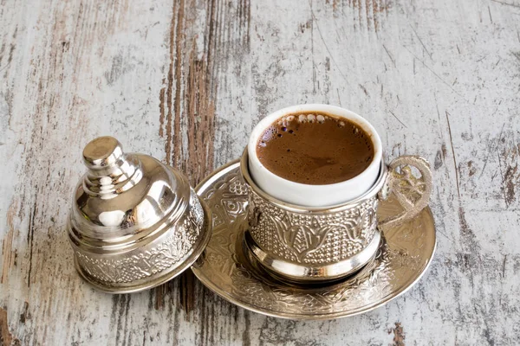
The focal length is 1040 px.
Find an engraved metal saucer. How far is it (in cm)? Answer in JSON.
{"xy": [295, 298], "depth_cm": 49.2}
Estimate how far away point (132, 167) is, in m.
0.49
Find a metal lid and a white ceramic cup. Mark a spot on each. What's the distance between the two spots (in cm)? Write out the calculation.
Metal lid: pixel (133, 220), depth ≈ 48.3 cm
White ceramic cup: pixel (315, 190), depth ≈ 46.1 cm
Offset in the image plane ≈ 8.4 cm
Depth offset = 48.3 − 46.1 = 2.2 cm
Total distance = √(offset in the image plane² + depth offset²) = √(8.4² + 2.2²) = 8.7 cm
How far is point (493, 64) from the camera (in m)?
0.65
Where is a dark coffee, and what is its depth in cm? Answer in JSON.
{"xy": [315, 149], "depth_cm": 49.5}
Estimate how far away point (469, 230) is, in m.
0.54
